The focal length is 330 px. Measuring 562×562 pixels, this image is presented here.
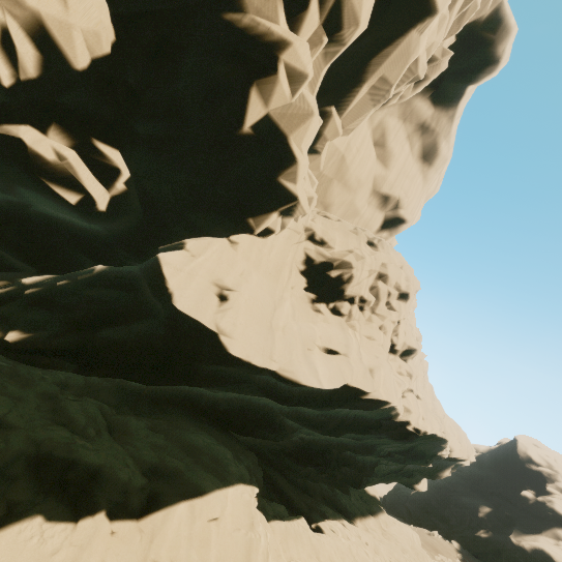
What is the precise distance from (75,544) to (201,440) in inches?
247

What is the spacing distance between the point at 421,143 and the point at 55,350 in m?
27.1

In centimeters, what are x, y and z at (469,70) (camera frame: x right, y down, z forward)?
(1318, -1471, 2230)

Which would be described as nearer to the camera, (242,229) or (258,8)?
(258,8)

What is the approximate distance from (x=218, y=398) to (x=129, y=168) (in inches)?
498

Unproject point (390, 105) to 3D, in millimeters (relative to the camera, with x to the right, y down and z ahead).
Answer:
(7317, -11749, 21439)

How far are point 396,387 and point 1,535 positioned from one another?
37.2ft

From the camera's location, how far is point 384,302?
1538cm

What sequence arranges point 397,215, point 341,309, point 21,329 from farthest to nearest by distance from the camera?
point 397,215
point 341,309
point 21,329

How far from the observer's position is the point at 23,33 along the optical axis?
742 cm

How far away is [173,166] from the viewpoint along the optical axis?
11627 mm

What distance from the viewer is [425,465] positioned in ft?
68.0

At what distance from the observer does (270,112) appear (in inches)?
431

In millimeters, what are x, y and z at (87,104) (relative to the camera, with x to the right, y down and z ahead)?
(-5578, -5121, 9439)

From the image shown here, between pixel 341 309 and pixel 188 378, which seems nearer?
pixel 188 378

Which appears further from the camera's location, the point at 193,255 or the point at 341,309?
the point at 341,309

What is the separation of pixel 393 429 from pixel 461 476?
60.5m

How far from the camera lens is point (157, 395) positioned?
1763 cm

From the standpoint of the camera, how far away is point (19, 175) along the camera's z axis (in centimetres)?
932

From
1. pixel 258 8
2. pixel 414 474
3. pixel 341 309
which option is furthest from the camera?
pixel 414 474

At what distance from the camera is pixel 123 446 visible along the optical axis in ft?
38.6

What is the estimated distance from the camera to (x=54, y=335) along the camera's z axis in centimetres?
800

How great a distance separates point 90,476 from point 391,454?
54.7ft
